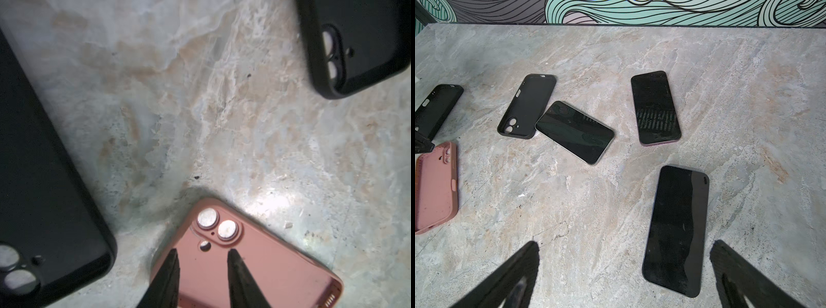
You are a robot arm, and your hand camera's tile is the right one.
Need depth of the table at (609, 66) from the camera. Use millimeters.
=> 382mm
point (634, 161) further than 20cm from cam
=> yes
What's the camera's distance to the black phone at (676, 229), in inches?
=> 9in
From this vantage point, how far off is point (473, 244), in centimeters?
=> 27cm
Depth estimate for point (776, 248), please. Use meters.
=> 0.21m
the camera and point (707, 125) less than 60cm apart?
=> yes
